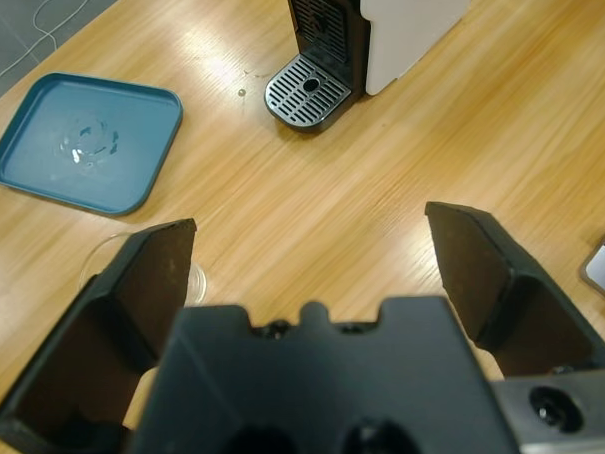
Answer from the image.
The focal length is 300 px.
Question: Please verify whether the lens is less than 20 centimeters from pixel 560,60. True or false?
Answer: False.

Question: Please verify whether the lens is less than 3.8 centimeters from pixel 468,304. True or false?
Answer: False.

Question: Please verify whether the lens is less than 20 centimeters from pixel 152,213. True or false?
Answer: False.

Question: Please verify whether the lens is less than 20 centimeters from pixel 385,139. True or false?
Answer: False.

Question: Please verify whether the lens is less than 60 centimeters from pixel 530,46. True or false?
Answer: True.

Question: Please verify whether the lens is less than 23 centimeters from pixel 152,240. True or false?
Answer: True.

